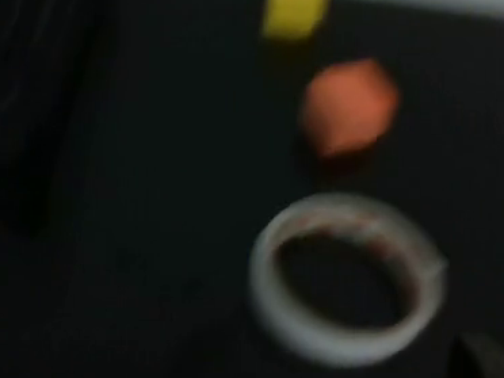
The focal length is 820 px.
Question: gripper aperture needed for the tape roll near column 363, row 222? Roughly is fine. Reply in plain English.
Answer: I'd say 95 millimeters.

